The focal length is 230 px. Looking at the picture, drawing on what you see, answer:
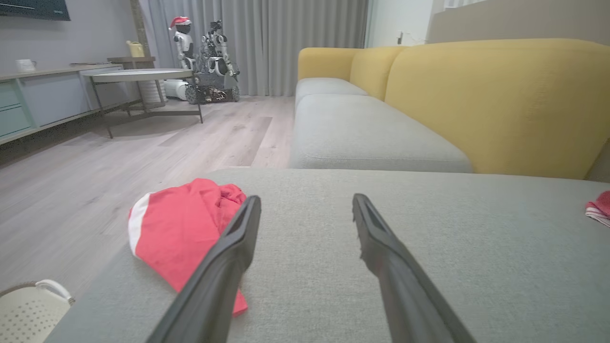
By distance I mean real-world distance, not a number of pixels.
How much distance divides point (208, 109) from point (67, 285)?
7.807ft

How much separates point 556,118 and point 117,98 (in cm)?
300.5

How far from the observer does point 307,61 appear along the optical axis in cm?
273.8

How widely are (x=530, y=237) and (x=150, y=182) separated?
56.21 inches

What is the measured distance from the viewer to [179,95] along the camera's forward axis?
3097mm

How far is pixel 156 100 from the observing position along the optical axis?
2761 mm

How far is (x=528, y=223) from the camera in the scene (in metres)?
0.34

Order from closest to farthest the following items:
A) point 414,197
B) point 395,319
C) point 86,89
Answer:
point 395,319 < point 414,197 < point 86,89

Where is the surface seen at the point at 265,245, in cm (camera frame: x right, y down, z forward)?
(-5.3, 8.3, 30.6)

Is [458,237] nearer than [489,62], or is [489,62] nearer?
[458,237]

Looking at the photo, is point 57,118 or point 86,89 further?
point 86,89

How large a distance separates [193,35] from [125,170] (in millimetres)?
2888

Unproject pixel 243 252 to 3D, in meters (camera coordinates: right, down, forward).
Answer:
(-0.021, 0.024, 0.079)

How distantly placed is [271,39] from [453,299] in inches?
150.72

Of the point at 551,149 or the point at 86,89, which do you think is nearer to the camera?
the point at 551,149

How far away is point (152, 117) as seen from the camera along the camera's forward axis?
230.4 cm

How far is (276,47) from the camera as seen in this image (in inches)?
132.65

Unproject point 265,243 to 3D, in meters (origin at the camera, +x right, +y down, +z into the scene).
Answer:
(-0.053, 0.082, 0.309)

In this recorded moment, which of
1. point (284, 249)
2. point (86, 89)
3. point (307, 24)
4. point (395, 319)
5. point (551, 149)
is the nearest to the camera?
point (395, 319)

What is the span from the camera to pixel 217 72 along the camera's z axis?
10.080 ft

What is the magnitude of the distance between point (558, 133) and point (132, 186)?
1.66 meters

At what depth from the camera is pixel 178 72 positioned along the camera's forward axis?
186.8cm

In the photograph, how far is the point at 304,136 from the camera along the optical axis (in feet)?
2.68
